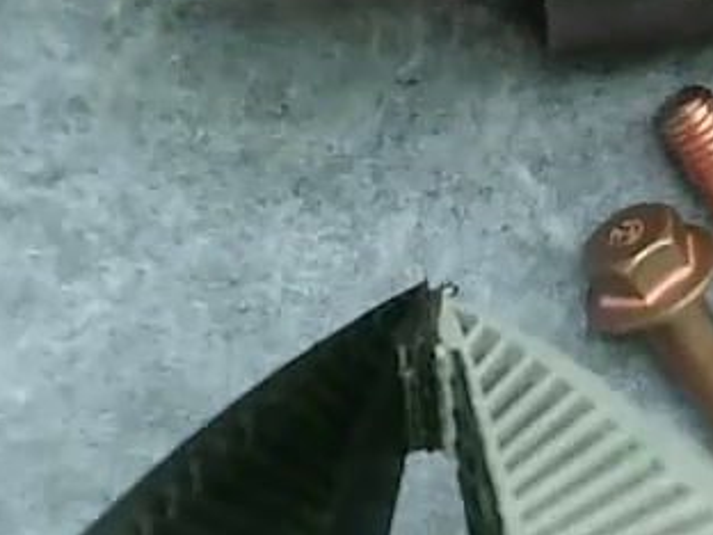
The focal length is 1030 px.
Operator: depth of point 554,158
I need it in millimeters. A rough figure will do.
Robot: 149 mm
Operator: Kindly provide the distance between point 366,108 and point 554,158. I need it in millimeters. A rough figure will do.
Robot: 28 mm
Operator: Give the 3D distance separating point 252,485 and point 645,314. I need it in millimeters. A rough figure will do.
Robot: 64 mm
